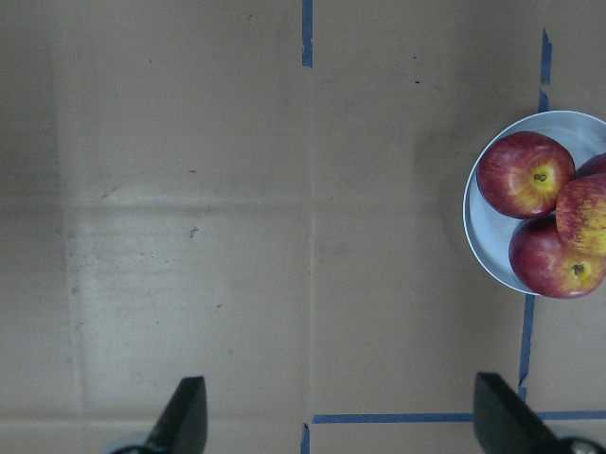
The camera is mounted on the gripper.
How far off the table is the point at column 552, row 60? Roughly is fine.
Roughly 0.00 meters
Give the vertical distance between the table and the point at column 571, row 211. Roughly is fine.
Roughly 0.09 meters
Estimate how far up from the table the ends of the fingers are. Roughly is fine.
Roughly 0.29 meters
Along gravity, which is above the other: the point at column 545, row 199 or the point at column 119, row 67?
The point at column 545, row 199
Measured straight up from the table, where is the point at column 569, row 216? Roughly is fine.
Roughly 0.08 meters
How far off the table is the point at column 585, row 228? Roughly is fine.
Roughly 0.09 meters
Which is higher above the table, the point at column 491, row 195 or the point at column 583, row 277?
The point at column 583, row 277
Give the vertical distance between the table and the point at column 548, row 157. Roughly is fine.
Roughly 0.07 meters
